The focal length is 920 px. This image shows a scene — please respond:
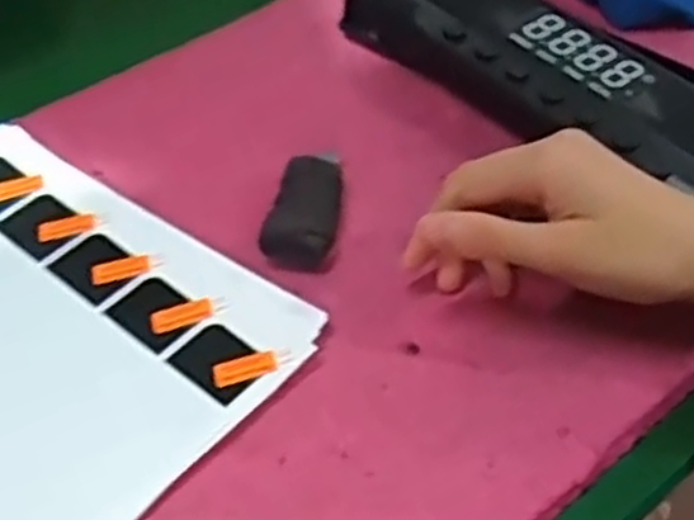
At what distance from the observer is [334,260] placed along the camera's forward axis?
15.89 inches

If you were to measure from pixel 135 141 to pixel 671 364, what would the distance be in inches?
10.85

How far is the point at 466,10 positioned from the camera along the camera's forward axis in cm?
45.9

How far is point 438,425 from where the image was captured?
344 mm

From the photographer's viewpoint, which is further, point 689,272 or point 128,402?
point 128,402

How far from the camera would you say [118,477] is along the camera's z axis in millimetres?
342

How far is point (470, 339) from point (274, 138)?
154 mm

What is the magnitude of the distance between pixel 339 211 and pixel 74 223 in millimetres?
115

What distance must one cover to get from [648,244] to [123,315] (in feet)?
0.692

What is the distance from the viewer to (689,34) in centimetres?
47.4

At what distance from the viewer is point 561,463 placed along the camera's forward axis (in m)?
0.326

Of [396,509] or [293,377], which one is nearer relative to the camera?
[396,509]

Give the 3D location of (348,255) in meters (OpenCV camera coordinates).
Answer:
(0.002, -0.002, 0.405)

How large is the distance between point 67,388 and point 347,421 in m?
0.108

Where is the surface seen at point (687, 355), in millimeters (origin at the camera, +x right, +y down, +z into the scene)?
(135, 38, 351)

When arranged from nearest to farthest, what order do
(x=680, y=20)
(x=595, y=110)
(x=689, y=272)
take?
1. (x=689, y=272)
2. (x=595, y=110)
3. (x=680, y=20)

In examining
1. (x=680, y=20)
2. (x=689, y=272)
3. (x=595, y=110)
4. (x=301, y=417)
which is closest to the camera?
(x=689, y=272)

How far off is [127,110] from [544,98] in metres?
0.206

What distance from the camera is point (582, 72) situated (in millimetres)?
423

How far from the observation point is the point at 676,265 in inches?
12.54

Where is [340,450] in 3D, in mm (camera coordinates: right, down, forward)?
(-1, 70, 343)

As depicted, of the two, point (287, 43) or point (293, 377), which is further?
point (287, 43)

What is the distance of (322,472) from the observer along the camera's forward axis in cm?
33.8
